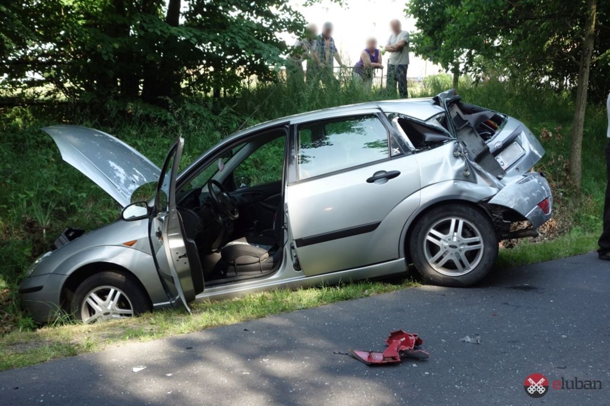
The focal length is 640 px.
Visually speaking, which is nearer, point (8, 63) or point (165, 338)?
point (165, 338)

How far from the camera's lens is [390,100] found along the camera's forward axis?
6102mm

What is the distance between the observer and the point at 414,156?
564cm

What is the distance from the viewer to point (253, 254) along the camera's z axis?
604cm

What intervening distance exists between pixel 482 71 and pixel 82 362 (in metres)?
12.2

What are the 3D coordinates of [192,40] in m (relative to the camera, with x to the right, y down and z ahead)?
(-1.75, -2.53, 9.90)

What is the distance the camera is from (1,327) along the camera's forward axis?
6.33 m

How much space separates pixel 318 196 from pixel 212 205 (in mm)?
1154

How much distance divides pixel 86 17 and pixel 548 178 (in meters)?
8.11

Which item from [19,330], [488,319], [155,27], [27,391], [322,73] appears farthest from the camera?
[322,73]

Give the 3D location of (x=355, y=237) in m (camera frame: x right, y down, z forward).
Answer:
(0.44, 0.30, 5.56)

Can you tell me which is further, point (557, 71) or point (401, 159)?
point (557, 71)

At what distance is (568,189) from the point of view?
34.7 ft

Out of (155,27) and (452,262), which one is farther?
(155,27)

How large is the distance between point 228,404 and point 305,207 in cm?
228

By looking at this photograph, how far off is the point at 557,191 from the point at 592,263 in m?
4.15

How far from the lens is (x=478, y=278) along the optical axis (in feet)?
18.2

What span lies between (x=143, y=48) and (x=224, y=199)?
16.3 ft

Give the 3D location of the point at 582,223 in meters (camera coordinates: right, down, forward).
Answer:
(4.24, 0.31, 9.71)

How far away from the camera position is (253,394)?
3.70m

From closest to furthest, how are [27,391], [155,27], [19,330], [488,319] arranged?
[27,391] → [488,319] → [19,330] → [155,27]

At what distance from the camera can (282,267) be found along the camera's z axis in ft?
18.6

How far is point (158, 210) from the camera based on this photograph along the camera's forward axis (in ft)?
17.6
